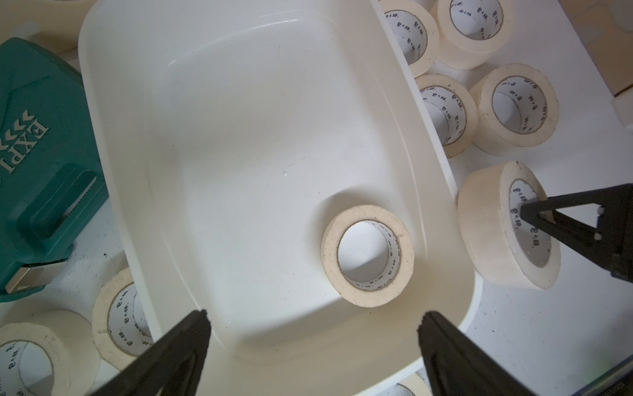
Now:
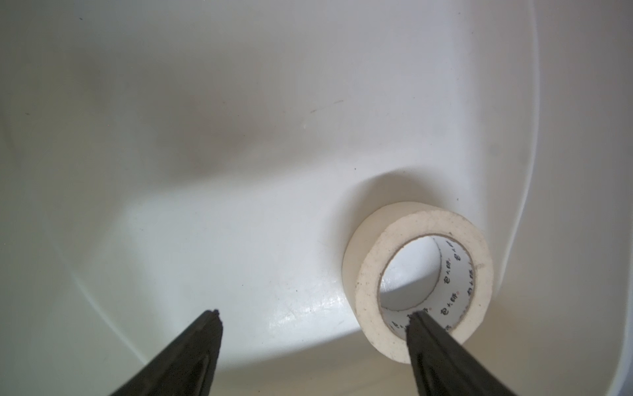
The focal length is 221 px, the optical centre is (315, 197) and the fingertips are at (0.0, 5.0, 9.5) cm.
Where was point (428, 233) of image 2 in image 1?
[361, 219]
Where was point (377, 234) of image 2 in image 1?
[331, 224]
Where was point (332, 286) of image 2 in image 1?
[316, 268]
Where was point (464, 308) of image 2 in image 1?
[398, 265]
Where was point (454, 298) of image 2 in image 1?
[394, 262]
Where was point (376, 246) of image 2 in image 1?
[331, 231]
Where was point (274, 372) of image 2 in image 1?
[286, 336]
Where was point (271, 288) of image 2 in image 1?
[277, 274]
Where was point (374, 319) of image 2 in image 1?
[338, 277]
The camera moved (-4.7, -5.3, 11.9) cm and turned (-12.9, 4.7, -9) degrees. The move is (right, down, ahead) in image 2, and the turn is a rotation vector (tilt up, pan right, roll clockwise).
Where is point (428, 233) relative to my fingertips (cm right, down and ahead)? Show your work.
In image 1: (361, 219)
Lens distortion: small
Corrected for the turn = (361, 219) rotated by (12.9, -4.7, 9) degrees = (342, 175)
Disparity in x = 342 - 428 = -86 px
Pixels from centre = 342 - 315 = 27 px
Depth = (focal length * move right - pixels from centre * move ahead) / disparity = (221 * (-4.7) - 27 * 11.9) / (-86) = (-1038.7 - 321.3) / (-86) = -1360 / (-86) = 15.8 cm
Right of the camera = (x - centre x) * depth / focal length = (428 - 315) * 15.8 / 221 = 8.1 cm
Down from the camera = (y - centre y) * depth / focal length = (233 - 197) * 15.8 / 221 = 2.6 cm
From the fingertips = (right, down, depth) - fingertips = (8.1, 2.6, 15.8) - (0.0, 5.0, 9.5) = (8.1, -2.4, 6.3) cm
Is that point where the fingertips would close? no
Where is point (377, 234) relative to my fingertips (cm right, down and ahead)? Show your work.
In image 1: (331, 224)
Lens distortion: small
Corrected for the turn = (331, 224) rotated by (12.9, -4.7, 9) degrees = (312, 175)
Disparity in x = 312 - 377 = -65 px
Pixels from centre = 312 - 315 = -3 px
Depth = (focal length * move right - pixels from centre * move ahead) / disparity = (221 * (-4.7) - (-3) * 11.9) / (-65) = (-1038.7 - (-35.7)) / (-65) = -1003 / (-65) = 15.4 cm
Right of the camera ≈ 4.3 cm
Down from the camera ≈ 2.4 cm
From the fingertips = (right, down, depth) - fingertips = (4.3, 2.4, 15.4) - (0.0, 5.0, 9.5) = (4.3, -2.6, 5.9) cm
Is that point where the fingertips would close? no
